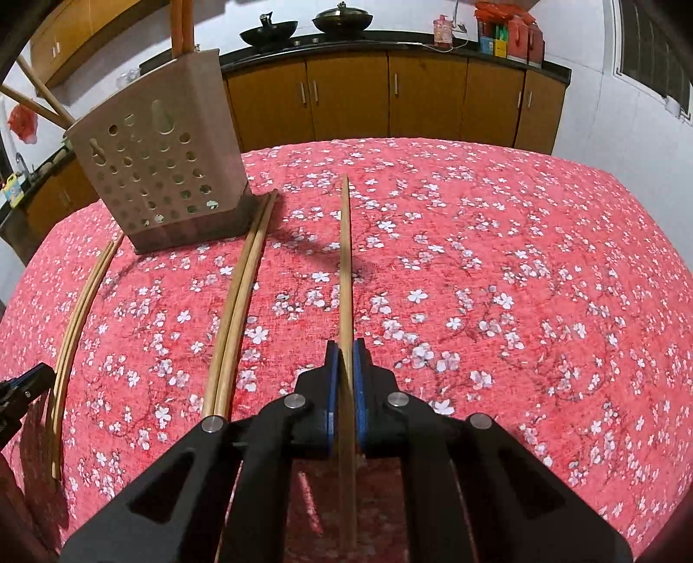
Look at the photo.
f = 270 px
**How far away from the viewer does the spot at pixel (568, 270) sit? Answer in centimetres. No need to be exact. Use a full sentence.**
The spot at pixel (568, 270) has a depth from the camera of 15 centimetres.

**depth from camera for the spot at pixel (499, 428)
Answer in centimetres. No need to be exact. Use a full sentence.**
The camera is separated from the spot at pixel (499, 428) by 6 centimetres.

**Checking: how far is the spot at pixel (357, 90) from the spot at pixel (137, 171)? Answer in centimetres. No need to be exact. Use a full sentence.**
The spot at pixel (137, 171) lies at a distance from the spot at pixel (357, 90) of about 123 centimetres.

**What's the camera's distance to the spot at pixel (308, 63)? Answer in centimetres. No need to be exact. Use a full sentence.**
The z-distance from the camera to the spot at pixel (308, 63) is 90 centimetres.

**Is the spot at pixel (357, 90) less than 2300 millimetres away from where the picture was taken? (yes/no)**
Yes.

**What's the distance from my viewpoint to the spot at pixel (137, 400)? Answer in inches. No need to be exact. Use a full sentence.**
The depth of the spot at pixel (137, 400) is 4 inches.

